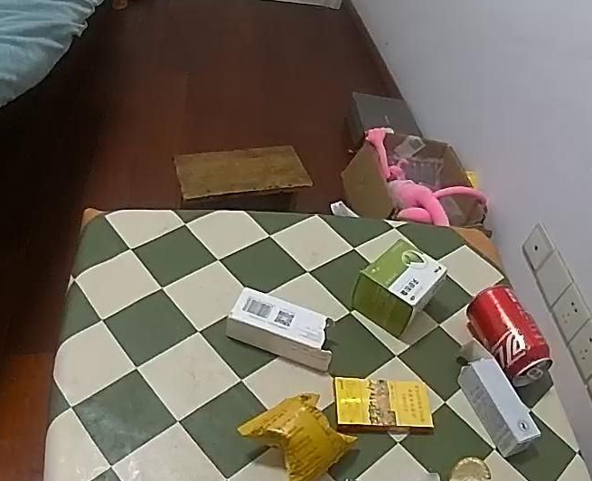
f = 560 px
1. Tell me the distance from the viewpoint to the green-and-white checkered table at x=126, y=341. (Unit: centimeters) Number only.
57.3
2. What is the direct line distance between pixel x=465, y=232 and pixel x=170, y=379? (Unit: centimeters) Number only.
48.7
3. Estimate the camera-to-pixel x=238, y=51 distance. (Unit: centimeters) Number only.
217.5
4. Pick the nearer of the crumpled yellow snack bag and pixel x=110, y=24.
crumpled yellow snack bag
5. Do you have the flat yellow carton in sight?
Yes.
